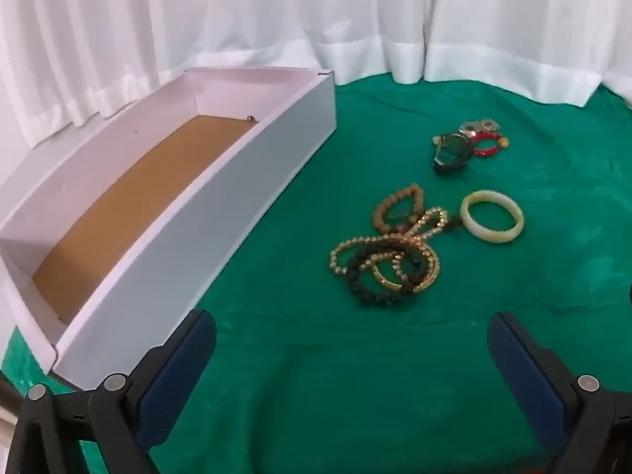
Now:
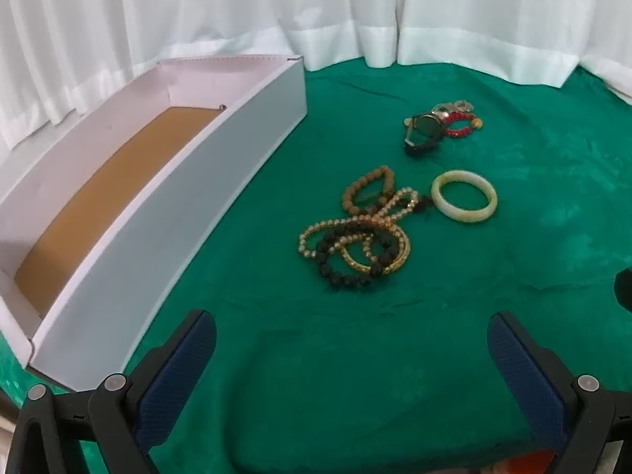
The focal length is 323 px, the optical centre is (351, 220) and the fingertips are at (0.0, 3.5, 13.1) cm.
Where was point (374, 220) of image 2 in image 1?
[404, 239]
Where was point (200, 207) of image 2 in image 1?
[230, 219]
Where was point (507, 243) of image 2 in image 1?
[532, 264]
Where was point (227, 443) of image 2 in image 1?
[252, 454]
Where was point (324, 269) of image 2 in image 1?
[355, 286]
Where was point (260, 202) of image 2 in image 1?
[290, 216]
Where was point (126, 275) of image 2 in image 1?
[156, 285]
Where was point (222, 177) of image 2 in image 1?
[254, 190]
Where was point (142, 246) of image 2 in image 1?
[172, 257]
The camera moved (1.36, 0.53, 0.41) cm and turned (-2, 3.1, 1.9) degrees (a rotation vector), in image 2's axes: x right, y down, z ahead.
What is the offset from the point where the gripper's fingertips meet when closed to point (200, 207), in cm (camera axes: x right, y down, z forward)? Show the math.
Match in image 1: (230, 219)
Lens distortion: too large to triangulate
Depth ≈ 29.5 cm
Right of the camera ≈ -15.0 cm
Down from the camera ≈ -1.3 cm
From the fingertips = (right, down, depth) − fingertips = (-15.0, -1.3, 29.5) − (0.0, 3.5, 13.1) = (-15.0, -4.8, 16.4) cm
If I closed now, would that point be between the fingertips? no
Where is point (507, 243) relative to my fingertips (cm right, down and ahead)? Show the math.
Match in image 1: (532, 264)
Lens distortion: too large to triangulate
Depth ≈ 30.1 cm
Right of the camera ≈ 15.8 cm
Down from the camera ≈ 2.4 cm
From the fingertips = (right, down, depth) − fingertips = (15.8, 2.4, 30.1) − (0.0, 3.5, 13.1) = (15.8, -1.1, 17.0) cm
If I closed now, would that point be between the fingertips? no
